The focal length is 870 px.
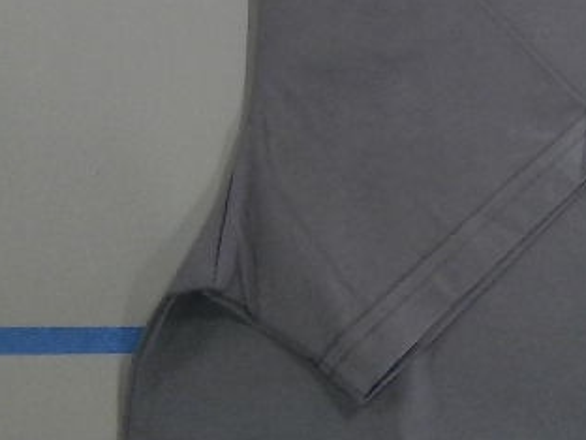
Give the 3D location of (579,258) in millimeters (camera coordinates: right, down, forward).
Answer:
(122, 17, 365)

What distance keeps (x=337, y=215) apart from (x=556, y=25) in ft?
0.48

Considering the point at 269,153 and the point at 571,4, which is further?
the point at 571,4

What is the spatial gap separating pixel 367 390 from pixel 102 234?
119mm

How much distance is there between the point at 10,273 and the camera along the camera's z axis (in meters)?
0.35

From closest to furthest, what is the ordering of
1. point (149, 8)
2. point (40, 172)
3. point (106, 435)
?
point (106, 435) → point (40, 172) → point (149, 8)

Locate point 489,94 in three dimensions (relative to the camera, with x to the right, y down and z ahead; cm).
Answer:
(8.8, -5.6, 38.6)

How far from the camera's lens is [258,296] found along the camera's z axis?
13.76 inches

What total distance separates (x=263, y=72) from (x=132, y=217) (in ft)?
0.27

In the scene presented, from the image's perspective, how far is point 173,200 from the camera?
1.185 ft

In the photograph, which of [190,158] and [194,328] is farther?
[190,158]

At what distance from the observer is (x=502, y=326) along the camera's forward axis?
35.4cm

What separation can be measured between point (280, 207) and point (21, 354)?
0.11 meters

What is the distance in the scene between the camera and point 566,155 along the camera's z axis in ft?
1.25

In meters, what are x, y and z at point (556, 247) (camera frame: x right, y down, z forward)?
(0.112, 0.012, 0.366)

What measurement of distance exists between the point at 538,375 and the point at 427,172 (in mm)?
95

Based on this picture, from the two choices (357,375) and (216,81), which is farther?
(216,81)

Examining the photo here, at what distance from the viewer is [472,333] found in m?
0.35

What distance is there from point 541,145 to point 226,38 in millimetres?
148

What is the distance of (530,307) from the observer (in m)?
0.36

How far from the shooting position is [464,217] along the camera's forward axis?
366 millimetres

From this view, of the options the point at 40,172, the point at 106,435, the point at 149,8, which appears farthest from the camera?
the point at 149,8

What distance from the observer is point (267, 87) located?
0.38 meters
